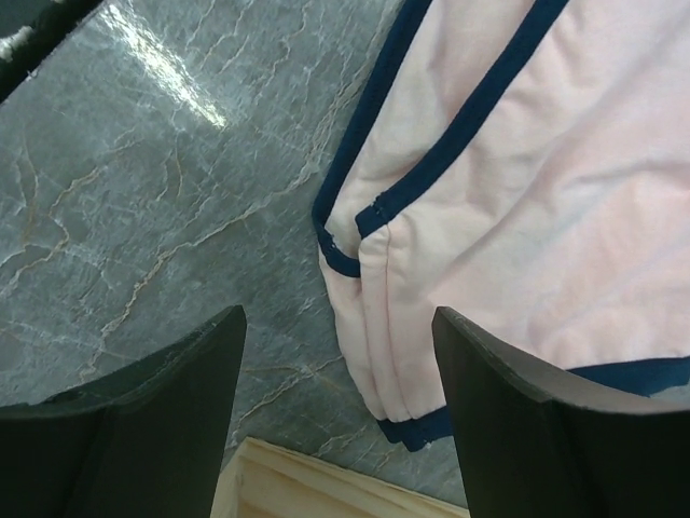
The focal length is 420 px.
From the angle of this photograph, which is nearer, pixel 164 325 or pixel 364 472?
pixel 164 325

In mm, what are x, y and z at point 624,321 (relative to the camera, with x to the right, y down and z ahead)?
(114, 25, 169)

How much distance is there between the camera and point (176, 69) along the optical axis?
0.126 metres

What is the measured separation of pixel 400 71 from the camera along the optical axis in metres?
0.133

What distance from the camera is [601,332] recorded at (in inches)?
6.72

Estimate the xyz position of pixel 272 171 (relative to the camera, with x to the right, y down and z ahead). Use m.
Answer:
(-0.024, -0.030, 0.142)

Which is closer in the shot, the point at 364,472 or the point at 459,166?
the point at 459,166

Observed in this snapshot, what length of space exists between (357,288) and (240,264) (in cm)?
4.3

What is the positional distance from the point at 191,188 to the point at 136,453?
9.1 cm

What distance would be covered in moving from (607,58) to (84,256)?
0.592 ft

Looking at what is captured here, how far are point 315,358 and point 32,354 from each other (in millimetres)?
106

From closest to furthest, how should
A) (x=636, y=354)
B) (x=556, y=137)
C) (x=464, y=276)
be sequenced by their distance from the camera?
1. (x=556, y=137)
2. (x=464, y=276)
3. (x=636, y=354)

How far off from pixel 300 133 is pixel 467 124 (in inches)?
2.09

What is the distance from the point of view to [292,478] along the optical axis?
0.178m

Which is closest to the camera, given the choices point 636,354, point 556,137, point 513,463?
point 513,463

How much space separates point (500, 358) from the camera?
0.311ft

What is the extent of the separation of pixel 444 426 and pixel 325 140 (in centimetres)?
11.7

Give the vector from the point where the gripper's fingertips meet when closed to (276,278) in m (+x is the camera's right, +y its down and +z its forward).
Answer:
(-0.023, -0.014, 0.009)

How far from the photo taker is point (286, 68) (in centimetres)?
13.0

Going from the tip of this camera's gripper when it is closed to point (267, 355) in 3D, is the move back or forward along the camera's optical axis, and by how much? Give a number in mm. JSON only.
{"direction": "forward", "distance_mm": 22}

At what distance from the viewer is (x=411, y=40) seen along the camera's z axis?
130mm

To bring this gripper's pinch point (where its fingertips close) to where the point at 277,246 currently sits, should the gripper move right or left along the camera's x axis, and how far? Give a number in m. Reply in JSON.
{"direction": "left", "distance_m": 0.022}

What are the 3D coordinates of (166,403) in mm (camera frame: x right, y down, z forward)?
(-35, 28, 83)

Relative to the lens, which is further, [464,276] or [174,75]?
[464,276]

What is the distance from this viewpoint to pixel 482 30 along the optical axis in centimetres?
13.2

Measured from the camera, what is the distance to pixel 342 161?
0.468 feet

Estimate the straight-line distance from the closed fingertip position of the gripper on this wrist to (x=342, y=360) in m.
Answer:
0.035
